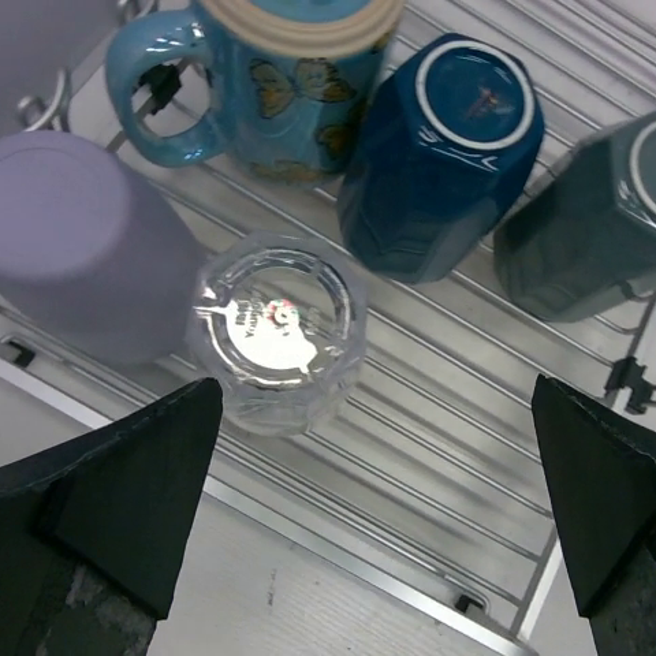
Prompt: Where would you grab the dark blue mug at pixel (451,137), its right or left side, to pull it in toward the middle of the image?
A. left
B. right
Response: A

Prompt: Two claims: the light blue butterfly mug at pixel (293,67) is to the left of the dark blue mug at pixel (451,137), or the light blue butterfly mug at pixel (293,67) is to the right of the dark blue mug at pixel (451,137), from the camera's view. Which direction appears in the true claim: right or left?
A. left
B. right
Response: A

